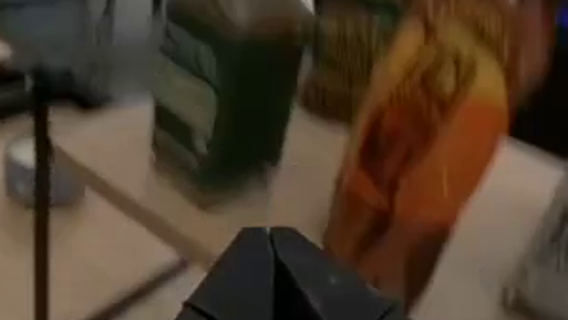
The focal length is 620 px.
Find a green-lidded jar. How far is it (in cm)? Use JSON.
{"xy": [230, 59], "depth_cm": 20.9}
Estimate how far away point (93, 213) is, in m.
0.465
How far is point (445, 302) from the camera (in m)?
0.219
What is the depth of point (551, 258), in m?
0.198
